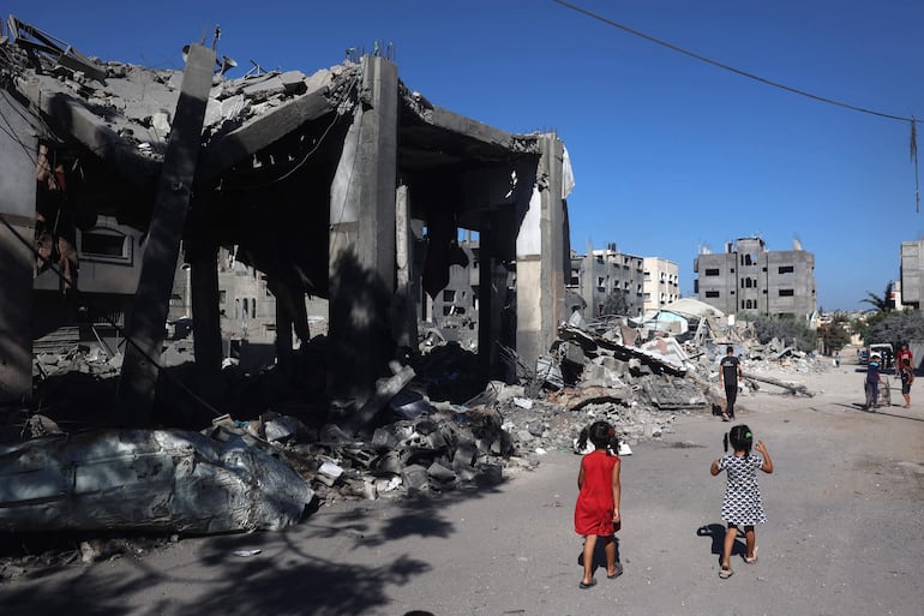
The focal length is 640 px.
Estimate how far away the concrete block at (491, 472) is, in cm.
800.8
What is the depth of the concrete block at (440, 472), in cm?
773.0
